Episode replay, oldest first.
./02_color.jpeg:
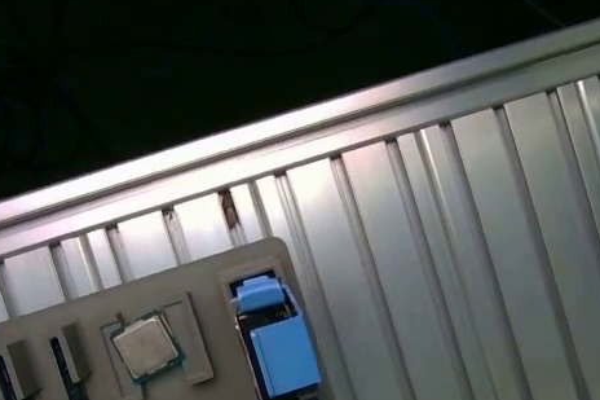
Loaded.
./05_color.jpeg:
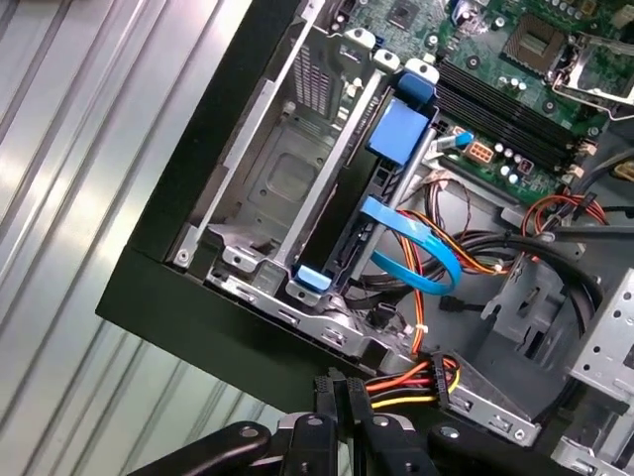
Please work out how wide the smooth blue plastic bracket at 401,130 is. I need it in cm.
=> Around 2.1 cm.
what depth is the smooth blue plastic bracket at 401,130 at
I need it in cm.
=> Around 19.0 cm.
